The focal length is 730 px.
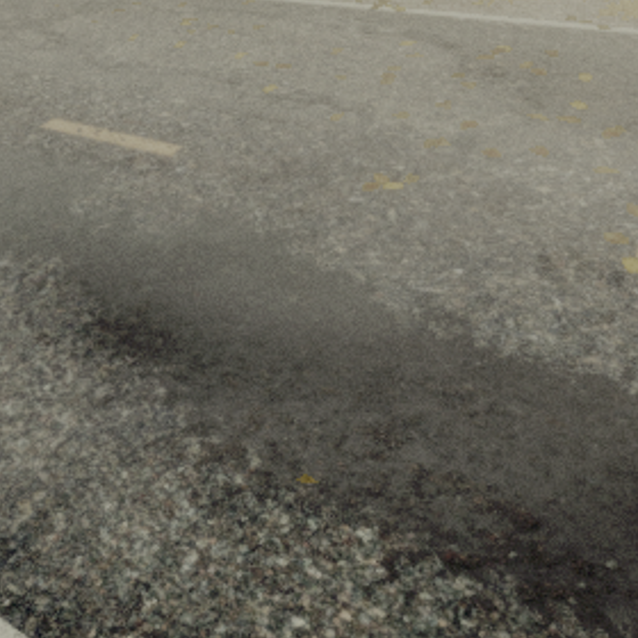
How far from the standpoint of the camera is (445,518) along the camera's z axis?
11.1ft

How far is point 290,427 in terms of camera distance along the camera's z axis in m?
3.80

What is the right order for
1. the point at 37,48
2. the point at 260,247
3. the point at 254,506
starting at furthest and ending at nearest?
the point at 37,48 > the point at 260,247 > the point at 254,506

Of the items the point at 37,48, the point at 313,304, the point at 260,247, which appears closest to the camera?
the point at 313,304

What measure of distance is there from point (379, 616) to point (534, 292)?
217cm

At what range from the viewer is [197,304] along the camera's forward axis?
178 inches

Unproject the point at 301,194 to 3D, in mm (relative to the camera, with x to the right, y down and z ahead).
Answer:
(-147, -904, 5326)

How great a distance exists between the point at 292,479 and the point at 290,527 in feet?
0.85

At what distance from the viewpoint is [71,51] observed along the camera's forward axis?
25.5 ft

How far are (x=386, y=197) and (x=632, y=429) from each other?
7.63ft

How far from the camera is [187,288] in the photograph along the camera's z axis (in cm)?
464

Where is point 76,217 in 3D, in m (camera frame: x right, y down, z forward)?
(-1.84, -0.76, 5.32)

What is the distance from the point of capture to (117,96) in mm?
6797

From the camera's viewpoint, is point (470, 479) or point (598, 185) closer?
point (470, 479)

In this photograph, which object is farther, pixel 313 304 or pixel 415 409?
pixel 313 304

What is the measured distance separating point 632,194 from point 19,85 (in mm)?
5753

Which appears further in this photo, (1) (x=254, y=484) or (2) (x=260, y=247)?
(2) (x=260, y=247)

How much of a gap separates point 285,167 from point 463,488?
3.04m

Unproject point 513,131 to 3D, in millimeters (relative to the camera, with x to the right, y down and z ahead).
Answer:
(1471, -1450, 5822)

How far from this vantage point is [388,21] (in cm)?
787

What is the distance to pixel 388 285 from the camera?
14.9 ft

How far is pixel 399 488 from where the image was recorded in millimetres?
3509

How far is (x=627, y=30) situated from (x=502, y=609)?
614 centimetres
